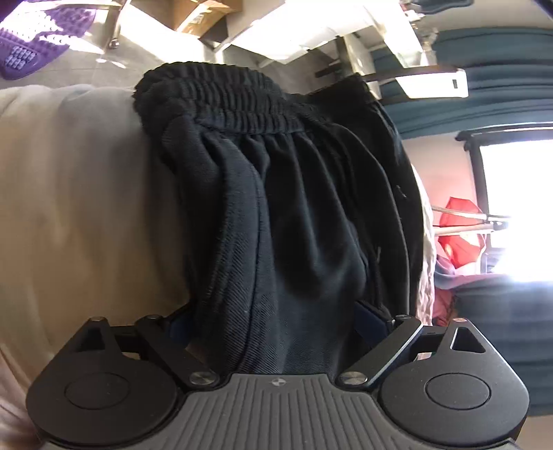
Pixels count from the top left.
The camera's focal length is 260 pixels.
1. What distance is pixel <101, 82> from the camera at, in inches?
About 24 in from the camera.
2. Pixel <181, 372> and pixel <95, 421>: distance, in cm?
About 3 cm, straight-line.
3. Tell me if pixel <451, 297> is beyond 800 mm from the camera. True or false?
true
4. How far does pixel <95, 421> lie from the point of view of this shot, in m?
Estimated at 0.04 m.
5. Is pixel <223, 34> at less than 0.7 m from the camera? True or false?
false
